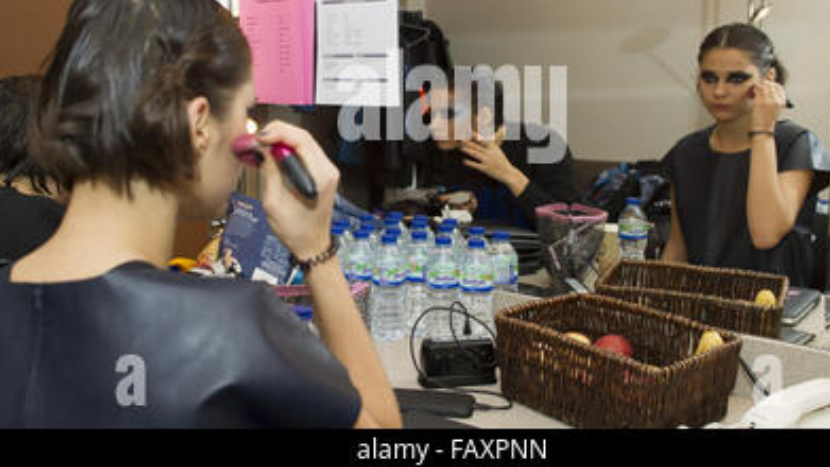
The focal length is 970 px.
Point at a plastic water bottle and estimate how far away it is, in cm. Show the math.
Position in the image: (389, 291)
Edges: (387, 340), (389, 234)
Size in the image = √((389 - 387)² + (340 - 234)²) = 106 px
Physical size ≈ 19.8 cm
Distance from the camera = focal length · physical size / size in the image = 970 · 19.8 / 106 = 181.2 cm
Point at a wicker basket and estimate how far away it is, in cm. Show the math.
Position in the image: (610, 374)
Edges: (497, 347), (733, 385)
Size in the image = √((733 - 497)² + (385 - 347)²) = 239 px
Physical size ≈ 35.3 cm
Distance from the camera = focal length · physical size / size in the image = 970 · 35.3 / 239 = 143.3 cm
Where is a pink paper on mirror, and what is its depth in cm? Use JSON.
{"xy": [281, 32], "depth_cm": 210.0}
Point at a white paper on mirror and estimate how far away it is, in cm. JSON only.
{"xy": [357, 32], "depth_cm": 198.4}
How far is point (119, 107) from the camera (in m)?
1.14
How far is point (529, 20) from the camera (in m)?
1.77
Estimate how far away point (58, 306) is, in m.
1.08
